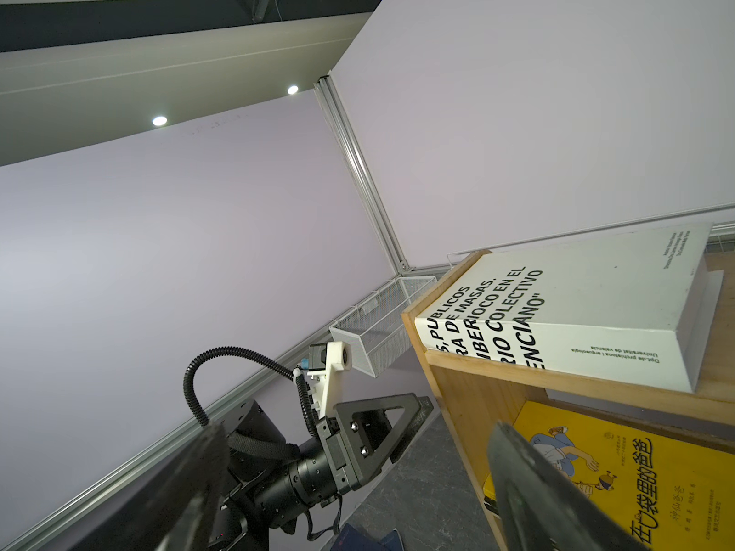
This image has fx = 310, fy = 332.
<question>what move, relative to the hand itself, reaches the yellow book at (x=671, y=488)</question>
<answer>Move 314 millimeters to the right, 235 millimeters down and 115 millimeters forward.</answer>
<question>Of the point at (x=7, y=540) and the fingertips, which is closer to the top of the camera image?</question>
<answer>The fingertips are nearer the top of the camera image than the point at (x=7, y=540).</answer>
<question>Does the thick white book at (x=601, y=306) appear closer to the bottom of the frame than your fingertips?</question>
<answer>No.</answer>
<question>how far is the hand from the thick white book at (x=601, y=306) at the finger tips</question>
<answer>It's 226 millimeters.</answer>
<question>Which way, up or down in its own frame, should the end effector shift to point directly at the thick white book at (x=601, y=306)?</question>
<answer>To aim directly at the thick white book at (x=601, y=306), the end effector must shift, in its own frame, down.</answer>
